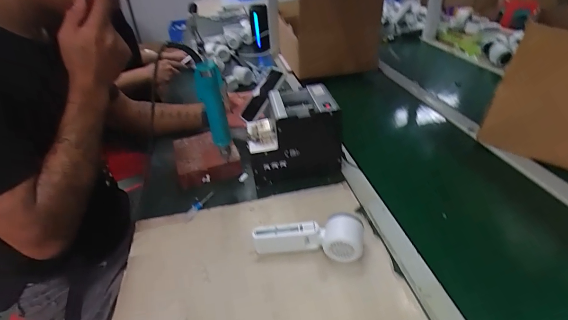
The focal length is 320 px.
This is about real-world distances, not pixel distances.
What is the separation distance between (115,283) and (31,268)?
15.4cm

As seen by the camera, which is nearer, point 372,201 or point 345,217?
point 345,217

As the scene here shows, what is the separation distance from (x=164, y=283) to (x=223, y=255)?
0.312ft

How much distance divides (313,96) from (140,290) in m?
0.465

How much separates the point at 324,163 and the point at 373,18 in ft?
1.702

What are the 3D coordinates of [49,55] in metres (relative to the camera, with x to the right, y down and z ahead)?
(-0.366, -0.163, 0.502)

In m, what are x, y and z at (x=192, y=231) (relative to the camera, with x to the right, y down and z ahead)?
(-0.158, 0.125, 0.558)

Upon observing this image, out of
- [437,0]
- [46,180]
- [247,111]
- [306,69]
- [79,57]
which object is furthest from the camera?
[437,0]

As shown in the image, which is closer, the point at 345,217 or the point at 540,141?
the point at 345,217

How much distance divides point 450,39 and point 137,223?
1.418m

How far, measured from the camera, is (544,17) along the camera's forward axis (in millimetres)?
710

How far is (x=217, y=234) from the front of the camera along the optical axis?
0.548m

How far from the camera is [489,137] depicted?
71.1 centimetres

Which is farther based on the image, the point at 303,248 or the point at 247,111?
the point at 247,111

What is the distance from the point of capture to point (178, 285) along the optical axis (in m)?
0.481

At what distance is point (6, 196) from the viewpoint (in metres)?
0.428

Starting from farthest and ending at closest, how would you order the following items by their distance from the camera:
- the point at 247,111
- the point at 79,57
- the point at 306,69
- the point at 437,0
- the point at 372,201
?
the point at 437,0
the point at 306,69
the point at 247,111
the point at 372,201
the point at 79,57

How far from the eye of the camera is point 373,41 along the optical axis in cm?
99.9

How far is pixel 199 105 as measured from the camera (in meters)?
0.821

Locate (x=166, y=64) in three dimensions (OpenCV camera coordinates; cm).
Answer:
(-38.0, -31.1, 104.3)

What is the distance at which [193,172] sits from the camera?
2.157 ft

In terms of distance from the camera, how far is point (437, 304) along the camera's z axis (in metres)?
0.422

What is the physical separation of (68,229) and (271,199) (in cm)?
32.4
